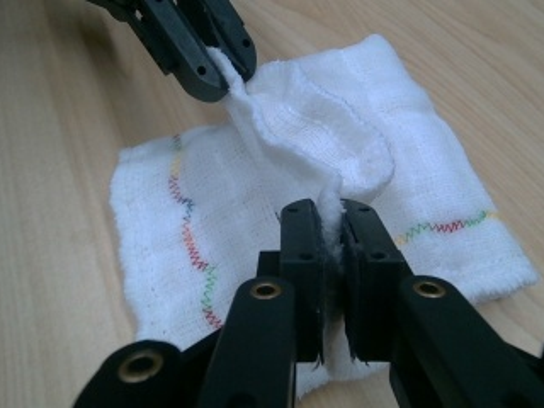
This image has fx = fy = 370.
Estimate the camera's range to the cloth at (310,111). About 12.8 centimeters.
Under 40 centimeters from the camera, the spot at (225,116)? Yes.
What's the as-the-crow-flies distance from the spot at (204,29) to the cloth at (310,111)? About 5.5 centimeters.
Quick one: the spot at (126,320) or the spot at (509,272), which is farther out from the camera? The spot at (126,320).
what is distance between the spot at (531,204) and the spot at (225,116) About 16.4 centimeters.
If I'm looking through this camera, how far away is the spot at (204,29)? About 14.4 centimeters.
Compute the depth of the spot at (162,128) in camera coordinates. About 20.1 centimeters.
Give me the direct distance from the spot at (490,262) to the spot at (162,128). About 16.6 centimeters.
